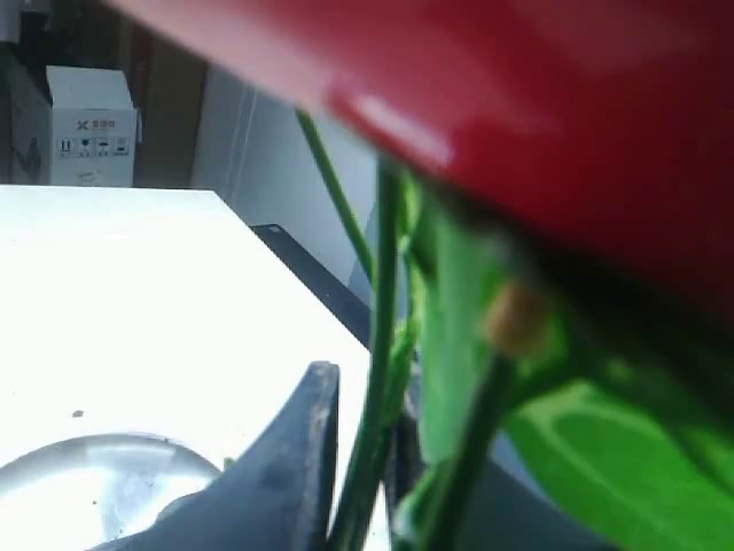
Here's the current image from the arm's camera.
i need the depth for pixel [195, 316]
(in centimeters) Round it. 68 centimeters
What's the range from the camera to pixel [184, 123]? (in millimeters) 2121 millimeters
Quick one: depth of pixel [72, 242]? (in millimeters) 744 millimeters
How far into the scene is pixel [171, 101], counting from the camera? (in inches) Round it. 81 inches
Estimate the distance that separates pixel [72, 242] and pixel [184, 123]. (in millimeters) 1483 millimeters
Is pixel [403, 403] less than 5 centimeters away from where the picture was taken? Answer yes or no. No
